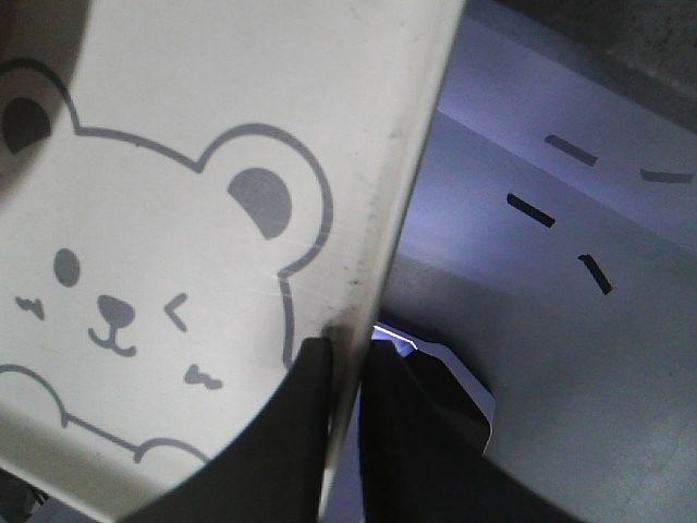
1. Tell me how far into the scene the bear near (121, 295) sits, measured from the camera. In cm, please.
14.2cm
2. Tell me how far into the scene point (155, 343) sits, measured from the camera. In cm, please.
14.1cm
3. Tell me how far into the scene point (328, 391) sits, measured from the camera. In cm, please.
9.5cm
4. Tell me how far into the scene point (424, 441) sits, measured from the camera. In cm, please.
7.7cm
